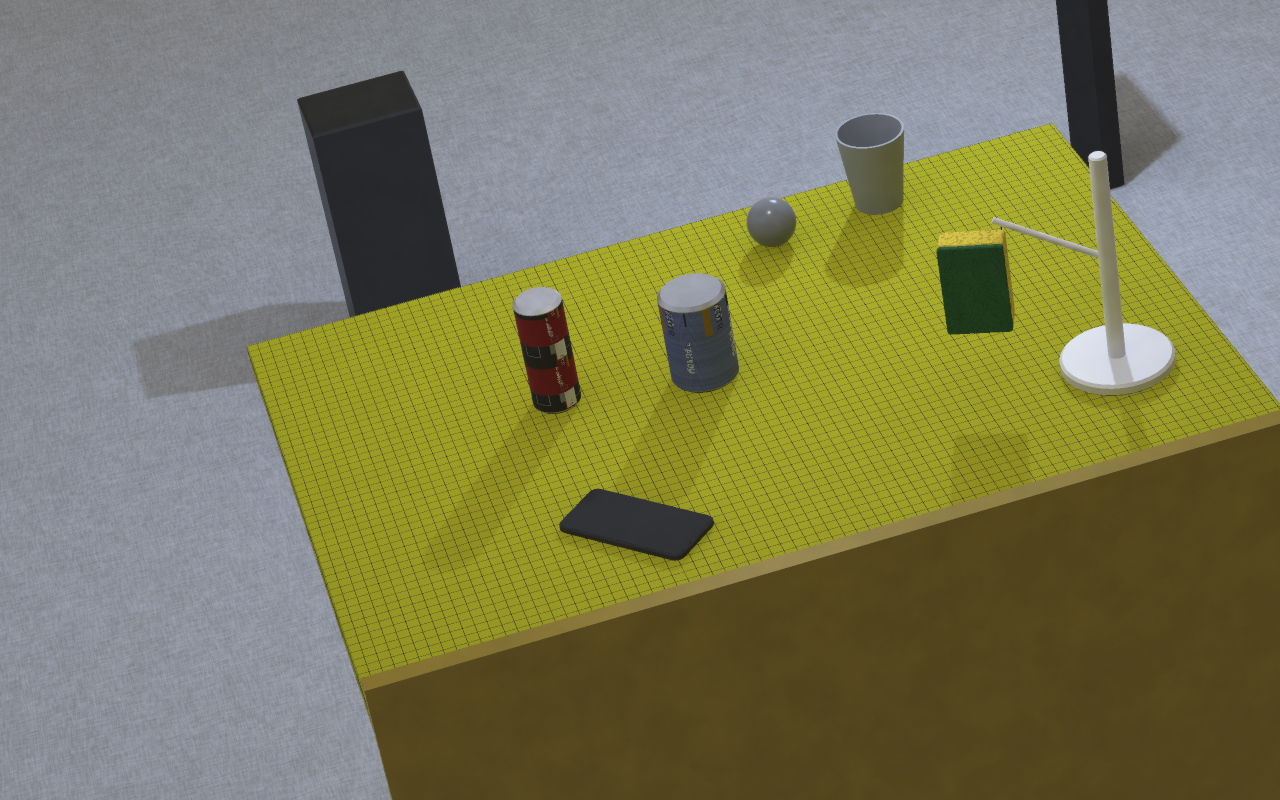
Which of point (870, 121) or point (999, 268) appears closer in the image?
point (999, 268)

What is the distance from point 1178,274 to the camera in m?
5.174

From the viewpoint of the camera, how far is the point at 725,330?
371.4 cm

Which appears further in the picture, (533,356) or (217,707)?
(217,707)

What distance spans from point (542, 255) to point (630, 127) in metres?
0.397

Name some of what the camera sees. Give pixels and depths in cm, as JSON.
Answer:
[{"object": "cup", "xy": [873, 161], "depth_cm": 394.0}]

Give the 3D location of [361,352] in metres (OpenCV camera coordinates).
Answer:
(-0.313, -0.053, 3.920)

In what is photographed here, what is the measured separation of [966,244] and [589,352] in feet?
1.586

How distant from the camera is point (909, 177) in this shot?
13.281ft

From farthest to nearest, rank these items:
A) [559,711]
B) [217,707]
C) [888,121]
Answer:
[217,707]
[888,121]
[559,711]

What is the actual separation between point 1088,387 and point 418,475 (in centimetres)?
71.0

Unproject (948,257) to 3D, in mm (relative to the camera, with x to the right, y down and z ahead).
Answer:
(317, -146, 3585)

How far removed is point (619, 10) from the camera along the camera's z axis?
20.211 ft

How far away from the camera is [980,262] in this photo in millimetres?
3582

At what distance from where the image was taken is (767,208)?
12.909 feet

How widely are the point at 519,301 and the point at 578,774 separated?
0.705 meters

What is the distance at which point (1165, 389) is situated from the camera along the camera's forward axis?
3.613 meters

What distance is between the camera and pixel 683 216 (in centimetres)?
553.9
